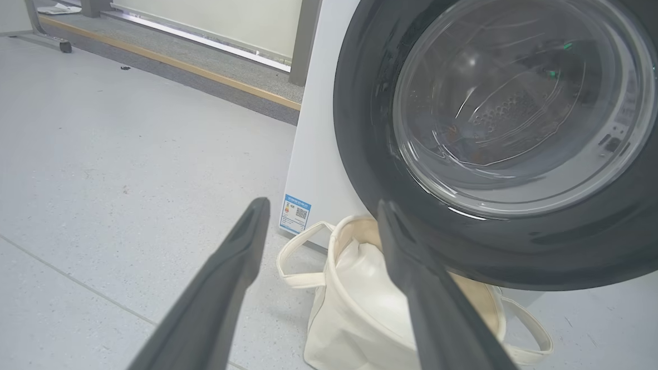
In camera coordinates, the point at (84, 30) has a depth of 1.384 metres.
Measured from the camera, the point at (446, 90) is 0.449 metres away.
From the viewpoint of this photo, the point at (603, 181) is 0.423 metres away.
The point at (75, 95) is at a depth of 1.124 metres.
